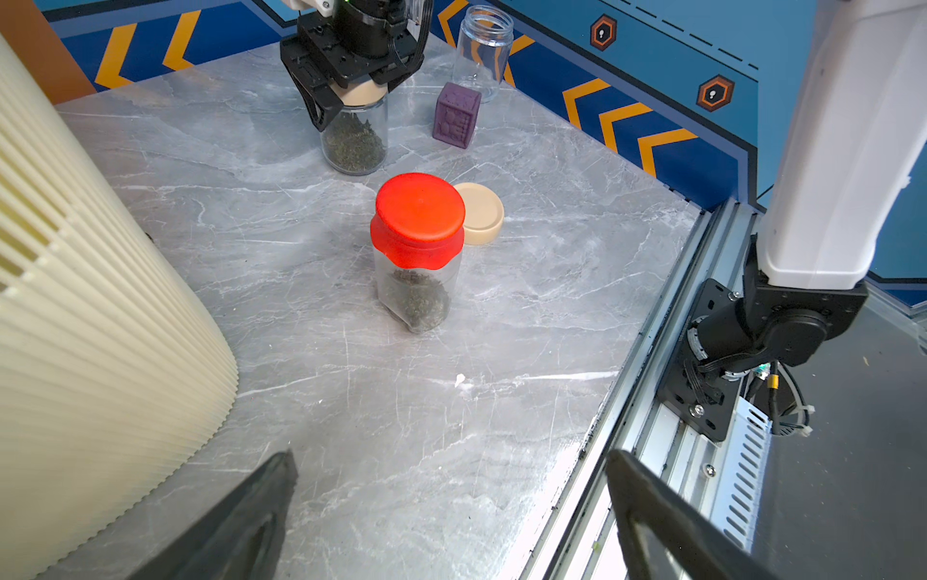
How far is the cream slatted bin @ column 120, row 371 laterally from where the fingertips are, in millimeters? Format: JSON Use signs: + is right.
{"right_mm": -153}
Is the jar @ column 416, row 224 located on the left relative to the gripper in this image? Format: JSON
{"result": true}
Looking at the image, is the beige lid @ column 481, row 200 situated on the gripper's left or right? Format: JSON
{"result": "right"}
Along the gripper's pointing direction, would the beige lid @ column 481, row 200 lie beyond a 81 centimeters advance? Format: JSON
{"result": false}
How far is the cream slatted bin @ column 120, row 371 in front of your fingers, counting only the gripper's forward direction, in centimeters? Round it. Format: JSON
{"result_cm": 5}
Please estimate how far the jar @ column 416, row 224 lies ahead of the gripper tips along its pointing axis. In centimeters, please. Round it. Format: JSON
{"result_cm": 15}
